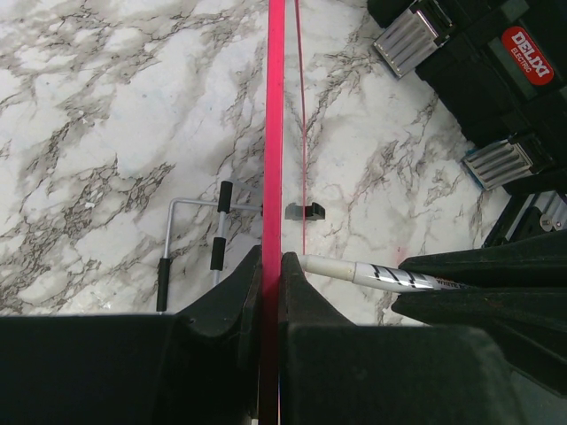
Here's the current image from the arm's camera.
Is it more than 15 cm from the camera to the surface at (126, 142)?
Yep.

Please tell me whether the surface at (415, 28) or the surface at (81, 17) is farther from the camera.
surface at (415, 28)

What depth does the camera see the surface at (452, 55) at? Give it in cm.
44.7

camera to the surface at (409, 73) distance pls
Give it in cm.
52.2

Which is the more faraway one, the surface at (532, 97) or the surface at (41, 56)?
surface at (532, 97)

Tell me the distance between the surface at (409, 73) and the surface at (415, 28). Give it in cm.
7.8

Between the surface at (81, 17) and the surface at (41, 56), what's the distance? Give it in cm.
6.1

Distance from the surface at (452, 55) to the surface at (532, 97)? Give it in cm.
11.0

